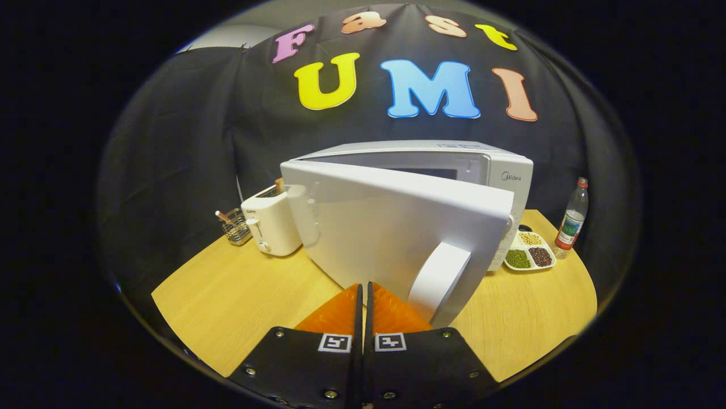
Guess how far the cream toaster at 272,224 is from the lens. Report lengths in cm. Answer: The z-distance from the camera to the cream toaster at 272,224 is 36.4 centimetres.
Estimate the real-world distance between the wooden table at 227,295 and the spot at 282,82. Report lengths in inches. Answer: The distance of the wooden table at 227,295 from the spot at 282,82 is about 36.4 inches.
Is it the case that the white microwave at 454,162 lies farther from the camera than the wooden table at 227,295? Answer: No.
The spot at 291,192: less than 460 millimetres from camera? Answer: Yes.
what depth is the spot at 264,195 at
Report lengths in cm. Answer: From where the picture was taken, the spot at 264,195 is about 40.3 centimetres away.
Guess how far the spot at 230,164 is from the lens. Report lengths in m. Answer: The spot at 230,164 is at a depth of 0.727 metres.
